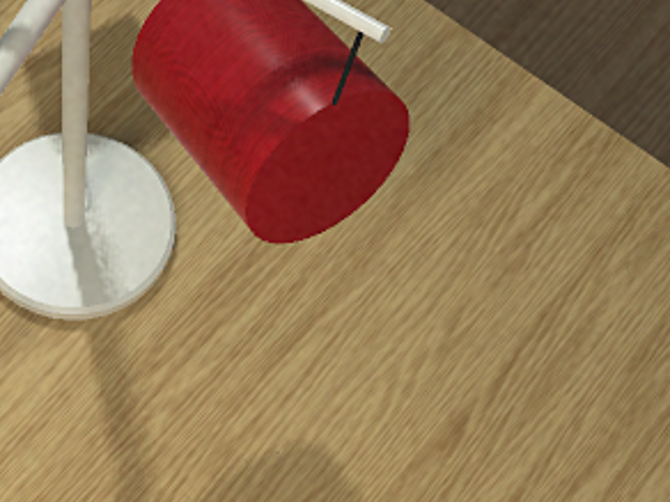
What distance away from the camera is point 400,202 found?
2.468 feet

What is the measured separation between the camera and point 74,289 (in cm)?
66.9

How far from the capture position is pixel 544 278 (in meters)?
0.749

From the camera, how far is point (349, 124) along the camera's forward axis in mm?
457
